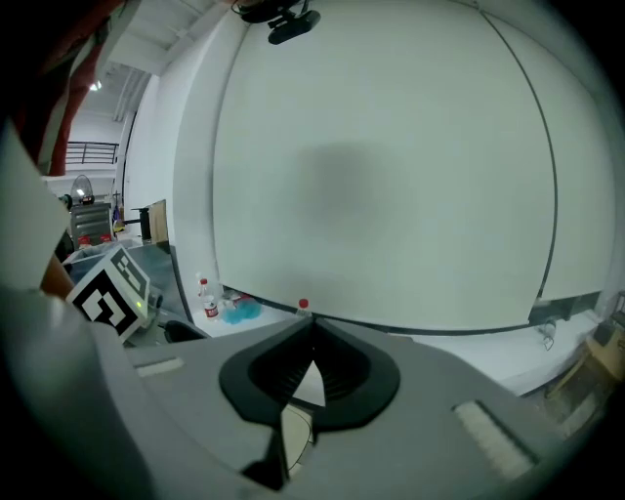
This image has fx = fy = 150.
From the surface at (285, 300) to the surface at (295, 299) it is 5.1 cm.
Between the surface at (282, 237) and the surface at (431, 211), the distance is 52.2 cm.
The estimated depth of the surface at (282, 237) from the camera is 56.5 cm.
Along the camera's viewing axis, the surface at (248, 127) is 51.6 cm out.
The surface at (422, 144) and the surface at (248, 127) are 68.4 cm apart.
From where the picture was taken, the surface at (295, 299) is about 60.5 cm away.
The nearer to the camera, of the surface at (431, 211) and the surface at (285, 300), is the surface at (431, 211).
The camera is separated from the surface at (422, 144) by 33.4 cm.
